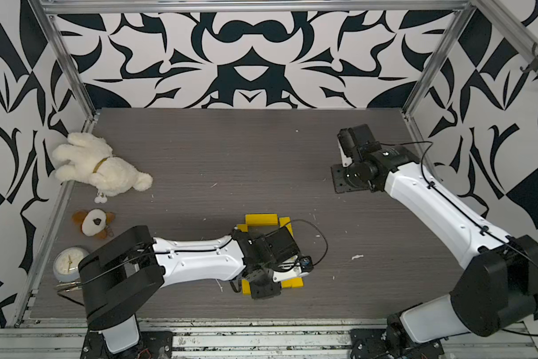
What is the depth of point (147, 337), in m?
0.77
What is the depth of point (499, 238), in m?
0.45
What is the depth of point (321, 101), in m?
1.25
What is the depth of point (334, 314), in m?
0.81
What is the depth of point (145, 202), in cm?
100.2
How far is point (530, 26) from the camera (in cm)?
77.2
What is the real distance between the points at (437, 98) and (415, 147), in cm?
17.6
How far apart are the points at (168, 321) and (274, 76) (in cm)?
80.8
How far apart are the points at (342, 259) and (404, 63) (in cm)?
68.3
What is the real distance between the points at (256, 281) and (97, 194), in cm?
56.0
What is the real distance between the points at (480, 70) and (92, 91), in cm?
121.2
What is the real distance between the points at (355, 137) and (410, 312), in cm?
34.6
